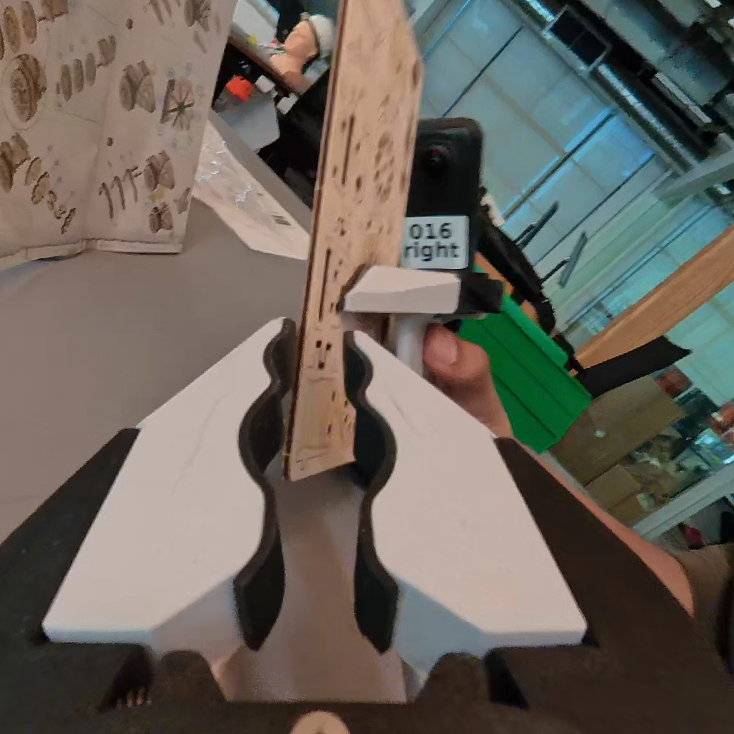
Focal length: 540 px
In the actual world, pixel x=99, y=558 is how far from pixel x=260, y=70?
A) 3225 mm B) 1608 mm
A
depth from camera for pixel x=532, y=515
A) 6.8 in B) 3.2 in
B
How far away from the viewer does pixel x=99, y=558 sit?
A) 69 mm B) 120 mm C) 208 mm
A
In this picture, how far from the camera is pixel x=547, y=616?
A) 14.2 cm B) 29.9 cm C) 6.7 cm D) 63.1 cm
C
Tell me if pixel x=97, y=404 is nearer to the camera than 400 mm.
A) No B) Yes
B
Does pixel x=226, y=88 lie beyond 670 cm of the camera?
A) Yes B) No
B
